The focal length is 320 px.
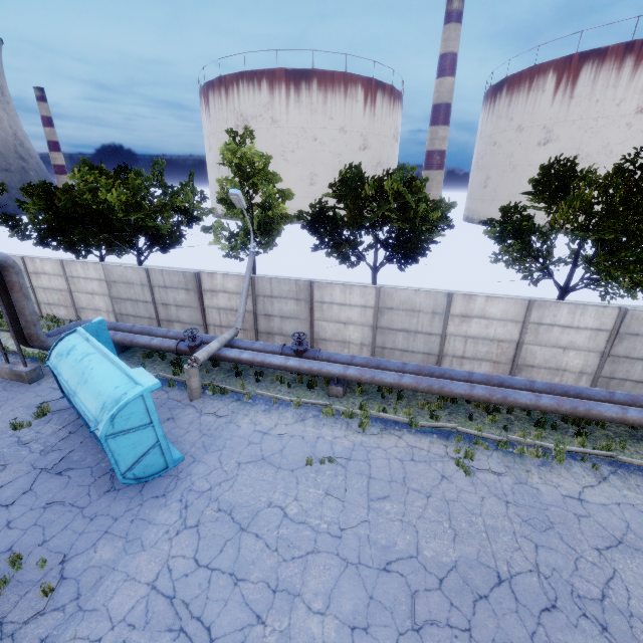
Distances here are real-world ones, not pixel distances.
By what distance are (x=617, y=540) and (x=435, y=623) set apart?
5.04 metres

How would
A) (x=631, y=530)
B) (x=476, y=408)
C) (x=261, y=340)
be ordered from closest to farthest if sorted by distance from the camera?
(x=631, y=530)
(x=476, y=408)
(x=261, y=340)

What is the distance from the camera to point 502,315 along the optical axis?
1270 cm

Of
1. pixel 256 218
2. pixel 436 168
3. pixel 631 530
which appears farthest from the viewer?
pixel 436 168

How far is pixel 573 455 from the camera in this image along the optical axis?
32.6 feet

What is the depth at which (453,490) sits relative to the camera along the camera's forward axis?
8.70 meters

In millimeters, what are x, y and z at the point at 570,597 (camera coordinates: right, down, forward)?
(4973, 5515, 6430)

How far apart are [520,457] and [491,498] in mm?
2146

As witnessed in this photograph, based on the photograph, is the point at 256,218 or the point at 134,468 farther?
the point at 256,218

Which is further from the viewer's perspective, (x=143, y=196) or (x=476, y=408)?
(x=143, y=196)

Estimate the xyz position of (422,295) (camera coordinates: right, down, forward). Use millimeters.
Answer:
(4161, -1056, 13250)

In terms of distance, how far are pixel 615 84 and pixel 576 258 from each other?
68.0 meters

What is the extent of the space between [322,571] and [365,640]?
1369mm

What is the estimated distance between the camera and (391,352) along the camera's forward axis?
14523 millimetres

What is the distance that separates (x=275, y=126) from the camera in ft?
231

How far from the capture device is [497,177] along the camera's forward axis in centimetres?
7388

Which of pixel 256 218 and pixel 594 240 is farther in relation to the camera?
pixel 256 218

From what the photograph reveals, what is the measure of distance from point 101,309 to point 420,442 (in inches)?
716

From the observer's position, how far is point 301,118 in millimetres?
69625

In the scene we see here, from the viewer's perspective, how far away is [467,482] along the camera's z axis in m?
8.94

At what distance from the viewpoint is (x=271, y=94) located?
224 feet

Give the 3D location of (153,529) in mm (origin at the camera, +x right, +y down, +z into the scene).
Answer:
(-3971, 4919, 7586)

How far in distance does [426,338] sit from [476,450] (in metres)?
5.05
